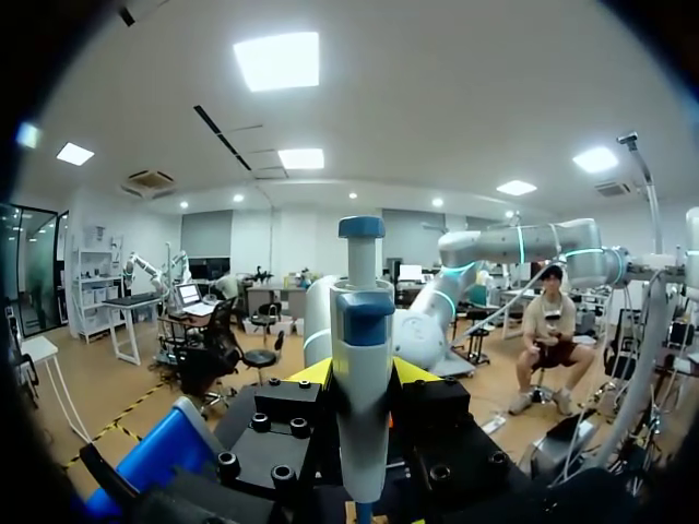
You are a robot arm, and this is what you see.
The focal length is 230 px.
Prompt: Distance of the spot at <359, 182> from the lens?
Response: approx. 374.5 cm

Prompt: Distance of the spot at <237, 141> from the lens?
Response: approx. 213.5 cm

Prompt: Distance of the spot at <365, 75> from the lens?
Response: approx. 130.8 cm

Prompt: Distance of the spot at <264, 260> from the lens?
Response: approx. 477.1 cm

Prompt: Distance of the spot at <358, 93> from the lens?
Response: approx. 155.0 cm

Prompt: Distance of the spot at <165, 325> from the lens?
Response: approx. 206.8 cm

